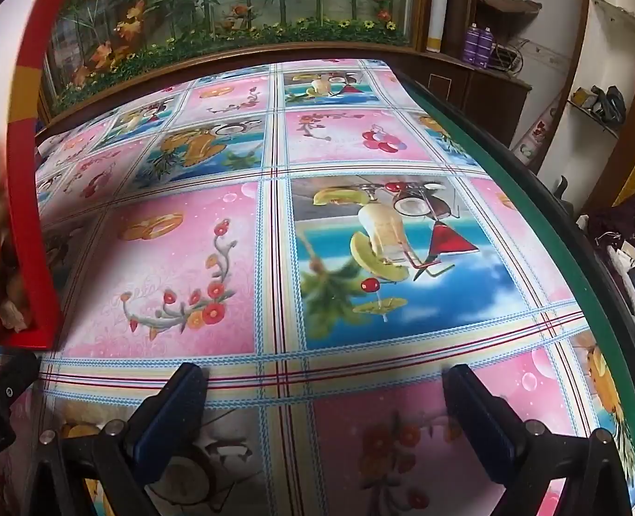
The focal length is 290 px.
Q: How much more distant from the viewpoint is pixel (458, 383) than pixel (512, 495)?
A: Approx. 0.057 m
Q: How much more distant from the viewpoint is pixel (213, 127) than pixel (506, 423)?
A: Approx. 0.205 m
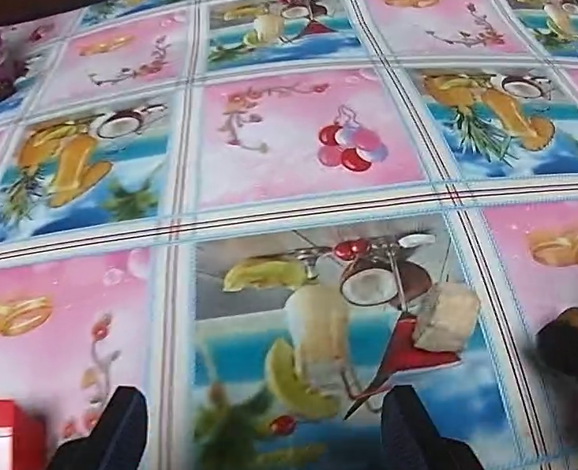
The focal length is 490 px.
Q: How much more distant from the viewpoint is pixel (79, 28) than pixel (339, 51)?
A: Approx. 0.093 m
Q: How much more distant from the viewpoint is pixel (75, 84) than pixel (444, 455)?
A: Approx. 0.286 m
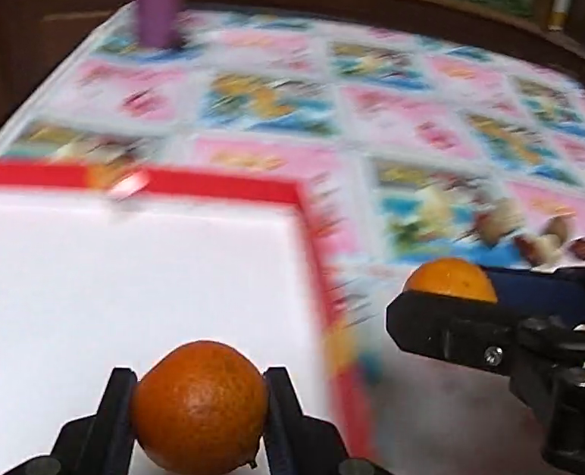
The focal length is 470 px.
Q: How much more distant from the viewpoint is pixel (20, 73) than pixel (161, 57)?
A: Approx. 0.770 m
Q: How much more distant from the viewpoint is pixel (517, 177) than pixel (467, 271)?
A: Approx. 0.281 m
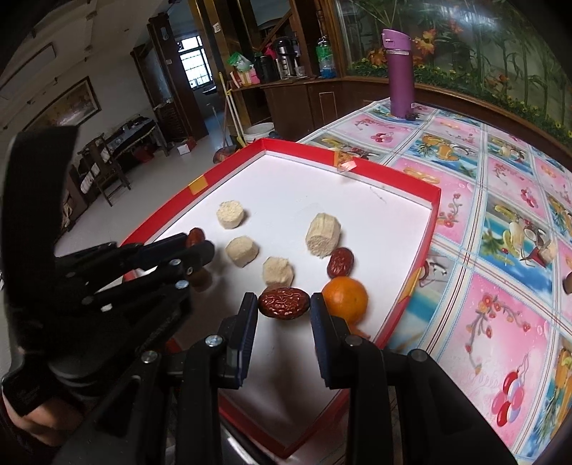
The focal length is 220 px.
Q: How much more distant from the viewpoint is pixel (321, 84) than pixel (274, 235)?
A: Approx. 0.939 m
